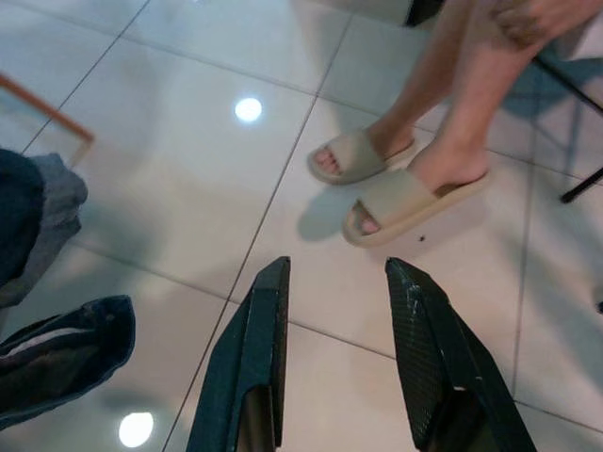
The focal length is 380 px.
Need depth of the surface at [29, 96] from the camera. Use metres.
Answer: roughly 0.689 metres
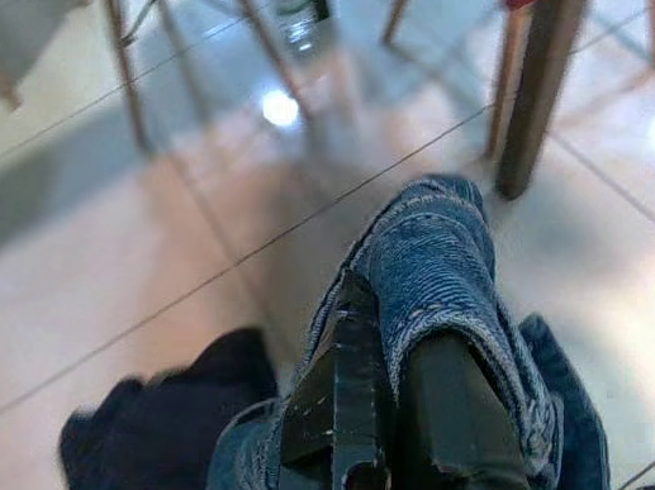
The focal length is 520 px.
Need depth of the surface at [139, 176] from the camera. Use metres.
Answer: roughly 0.952 metres
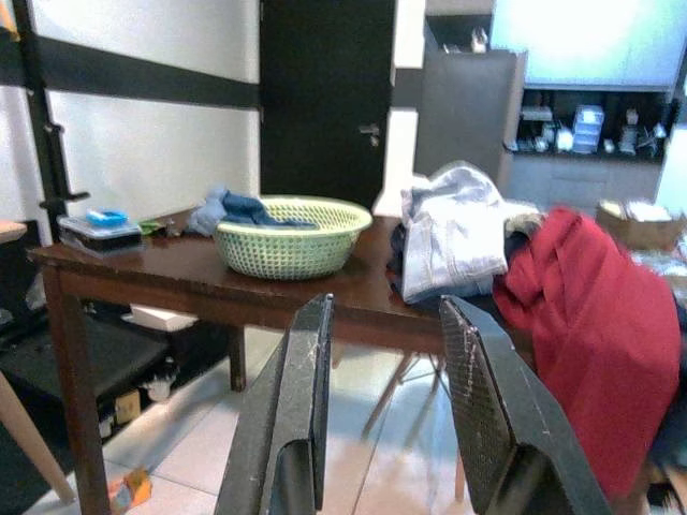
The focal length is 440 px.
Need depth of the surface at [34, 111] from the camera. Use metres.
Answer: roughly 1.420 metres
